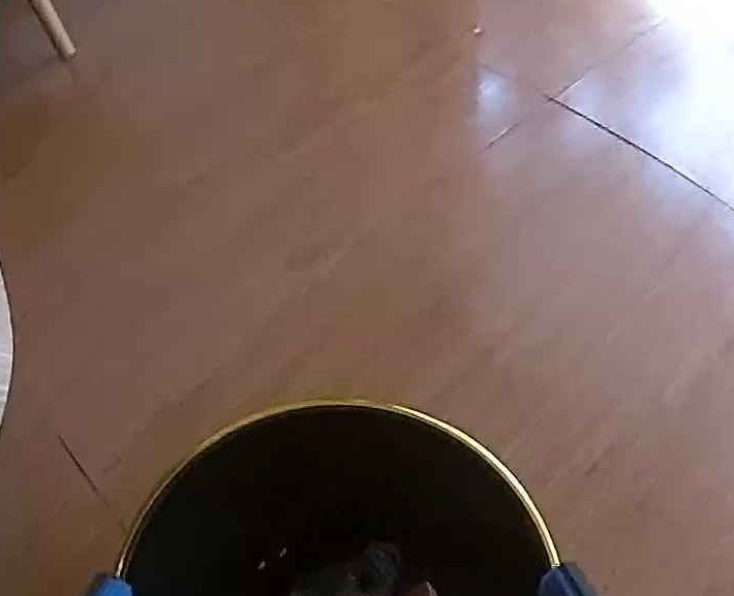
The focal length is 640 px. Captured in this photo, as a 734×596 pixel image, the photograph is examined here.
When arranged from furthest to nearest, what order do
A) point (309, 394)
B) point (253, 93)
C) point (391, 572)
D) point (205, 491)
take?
point (253, 93) → point (309, 394) → point (391, 572) → point (205, 491)

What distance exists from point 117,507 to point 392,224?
1.494 feet

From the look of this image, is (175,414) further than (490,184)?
No

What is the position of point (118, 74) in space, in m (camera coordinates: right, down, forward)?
(-0.455, -0.438, 1.083)

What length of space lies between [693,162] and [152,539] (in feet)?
2.704

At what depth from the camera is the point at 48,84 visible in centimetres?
112.2

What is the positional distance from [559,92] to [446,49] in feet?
0.673

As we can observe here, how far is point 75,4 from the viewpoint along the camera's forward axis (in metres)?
1.347

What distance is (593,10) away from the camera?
1.052 meters

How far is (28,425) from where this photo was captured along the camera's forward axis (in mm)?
669

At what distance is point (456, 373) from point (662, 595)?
305 millimetres

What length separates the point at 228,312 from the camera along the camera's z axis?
724mm

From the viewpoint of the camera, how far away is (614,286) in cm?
69.2

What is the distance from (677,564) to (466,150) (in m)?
0.576

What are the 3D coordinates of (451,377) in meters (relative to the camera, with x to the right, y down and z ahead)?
(0.087, 0.080, 0.645)

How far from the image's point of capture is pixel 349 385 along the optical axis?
651 millimetres

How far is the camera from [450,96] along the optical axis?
3.000 ft

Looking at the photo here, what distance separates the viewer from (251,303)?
0.727 metres

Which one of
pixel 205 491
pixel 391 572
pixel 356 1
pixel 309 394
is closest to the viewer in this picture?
pixel 205 491

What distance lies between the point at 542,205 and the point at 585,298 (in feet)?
0.477

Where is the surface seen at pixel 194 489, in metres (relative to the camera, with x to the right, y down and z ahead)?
(-0.103, 0.112, 0.357)

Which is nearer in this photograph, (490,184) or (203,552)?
(203,552)

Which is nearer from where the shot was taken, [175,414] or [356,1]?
[175,414]
